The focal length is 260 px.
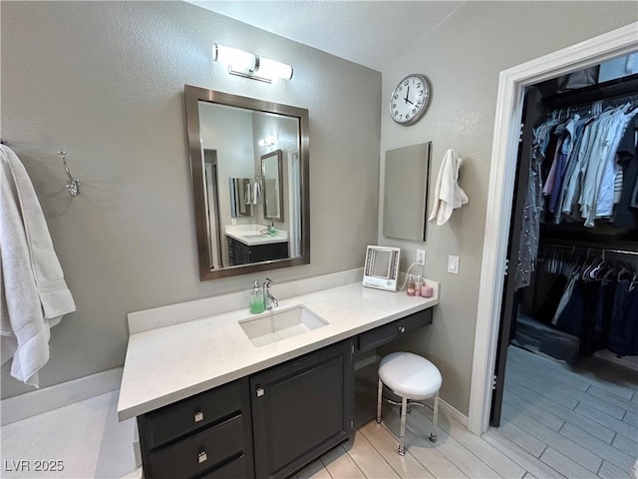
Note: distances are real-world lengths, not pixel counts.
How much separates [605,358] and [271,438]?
3.21m

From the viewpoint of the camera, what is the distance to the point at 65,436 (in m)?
1.14

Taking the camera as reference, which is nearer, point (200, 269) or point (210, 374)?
point (210, 374)

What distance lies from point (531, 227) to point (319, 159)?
179 cm

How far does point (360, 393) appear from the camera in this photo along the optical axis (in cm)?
218

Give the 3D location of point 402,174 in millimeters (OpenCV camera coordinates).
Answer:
(651, -511, 2066)

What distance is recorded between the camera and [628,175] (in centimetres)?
190

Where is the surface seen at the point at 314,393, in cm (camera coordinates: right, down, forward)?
(-2, 83, 143)

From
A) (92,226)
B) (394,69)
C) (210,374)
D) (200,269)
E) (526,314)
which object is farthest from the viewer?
(526,314)

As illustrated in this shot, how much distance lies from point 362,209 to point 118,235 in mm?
1673

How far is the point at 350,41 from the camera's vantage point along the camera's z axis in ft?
5.91

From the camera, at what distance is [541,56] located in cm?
132

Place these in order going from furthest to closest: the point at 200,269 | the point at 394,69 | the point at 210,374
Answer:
the point at 394,69 > the point at 200,269 > the point at 210,374

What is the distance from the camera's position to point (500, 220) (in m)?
1.55

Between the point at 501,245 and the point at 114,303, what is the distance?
2.19 metres

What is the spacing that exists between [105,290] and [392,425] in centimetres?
198

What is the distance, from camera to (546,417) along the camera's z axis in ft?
6.22

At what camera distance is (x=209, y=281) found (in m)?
1.63

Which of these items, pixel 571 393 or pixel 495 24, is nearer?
pixel 495 24

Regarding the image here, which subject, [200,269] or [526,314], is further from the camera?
[526,314]

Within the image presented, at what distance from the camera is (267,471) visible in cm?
131

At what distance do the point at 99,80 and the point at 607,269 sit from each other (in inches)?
152

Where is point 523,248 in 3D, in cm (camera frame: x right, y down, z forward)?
(164, 8, 212)
